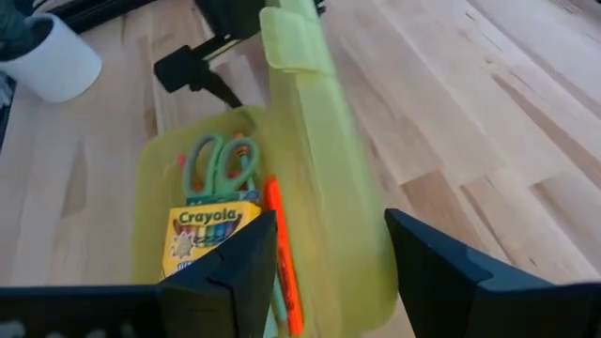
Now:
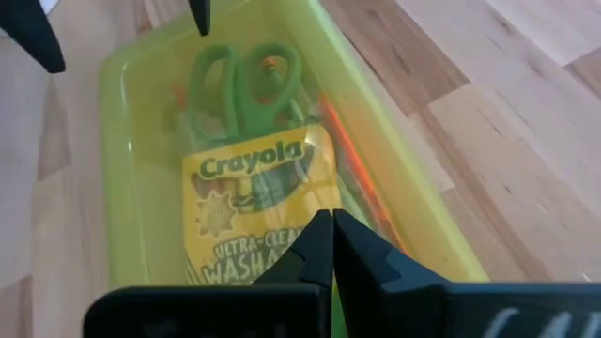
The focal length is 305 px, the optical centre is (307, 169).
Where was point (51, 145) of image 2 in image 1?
[74, 192]
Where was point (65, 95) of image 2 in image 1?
[89, 154]
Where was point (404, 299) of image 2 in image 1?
on the gripper
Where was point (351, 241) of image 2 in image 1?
on the gripper
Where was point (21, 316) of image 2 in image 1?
hidden
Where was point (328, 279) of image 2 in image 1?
on the gripper
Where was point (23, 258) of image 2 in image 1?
[44, 272]
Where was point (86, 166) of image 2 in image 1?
[96, 211]
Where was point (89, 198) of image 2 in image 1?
[94, 234]
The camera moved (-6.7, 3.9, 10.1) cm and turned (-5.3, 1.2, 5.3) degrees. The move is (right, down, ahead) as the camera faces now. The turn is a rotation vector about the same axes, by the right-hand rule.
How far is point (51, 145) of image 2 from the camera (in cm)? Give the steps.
In image 1: (74, 192)
Lens distortion: small
With the camera's turn undone = (74, 192) rotated by (5.3, -1.2, -5.3) degrees = (67, 186)
Disparity in y = 186 - 145 = 41 px
Pixels from centre = 186 - 169 = 17 px
Depth = (focal length * move down - pixels from centre * move ahead) / disparity = (305 * 3.9 - 17 * 10.1) / 41 = (1189.5 - 171.7) / 41 = 1017.8 / 41 = 24.8 cm
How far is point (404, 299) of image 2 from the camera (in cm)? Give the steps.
In image 1: it moves with the camera, so can't triangulate
Depth ~ 4.8 cm
